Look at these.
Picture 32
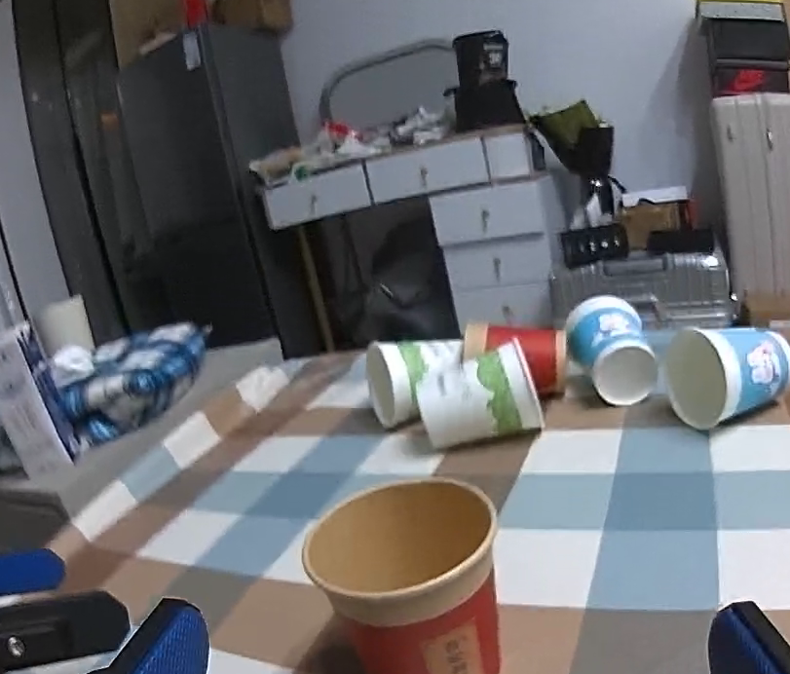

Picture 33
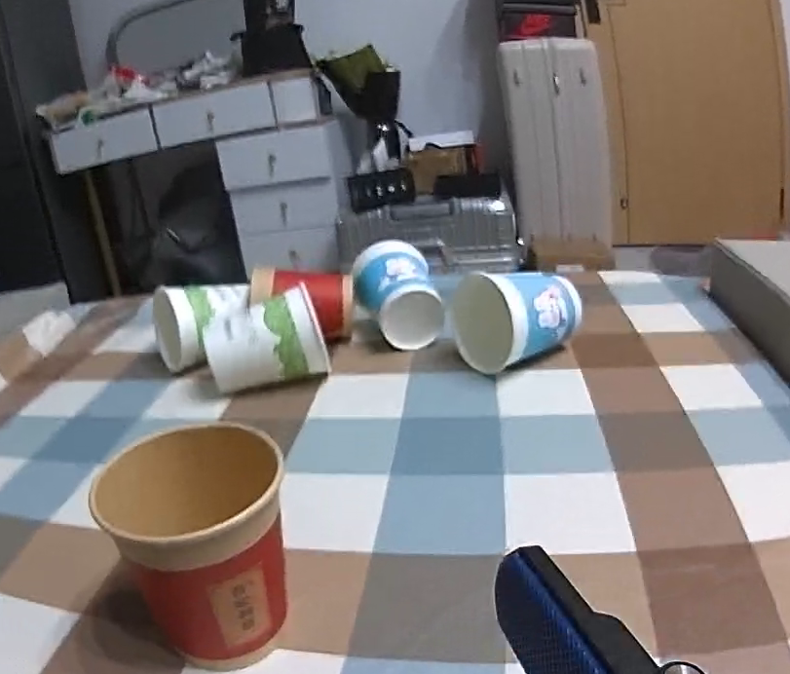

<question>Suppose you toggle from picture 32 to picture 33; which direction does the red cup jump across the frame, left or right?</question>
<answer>left</answer>
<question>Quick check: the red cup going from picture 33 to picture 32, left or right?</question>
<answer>right</answer>
